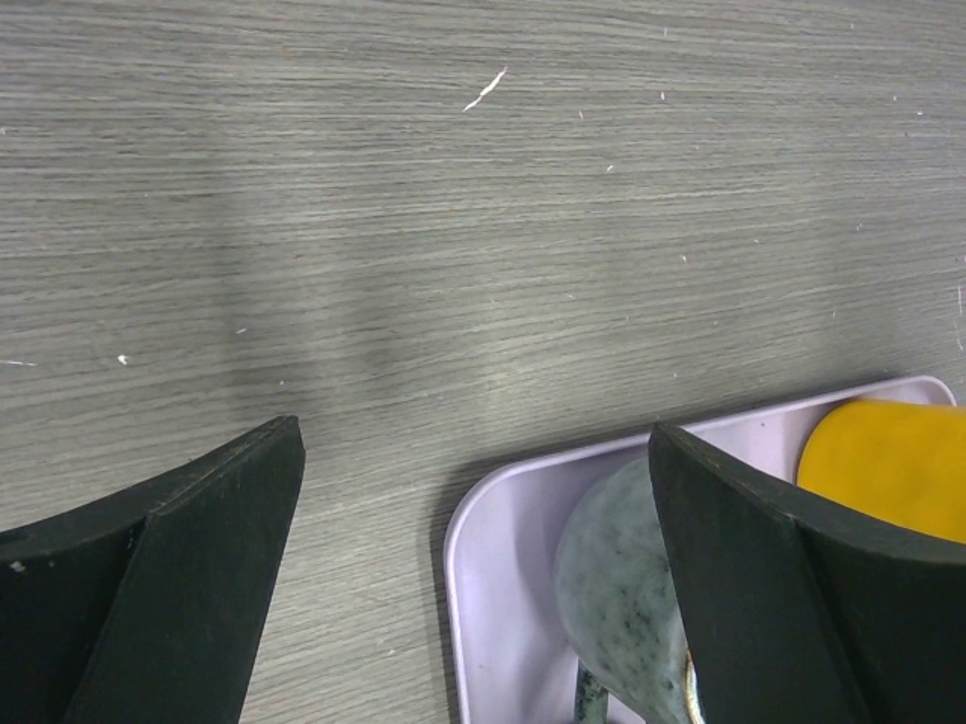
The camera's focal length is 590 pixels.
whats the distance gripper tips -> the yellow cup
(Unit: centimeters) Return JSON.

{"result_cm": 21.3}

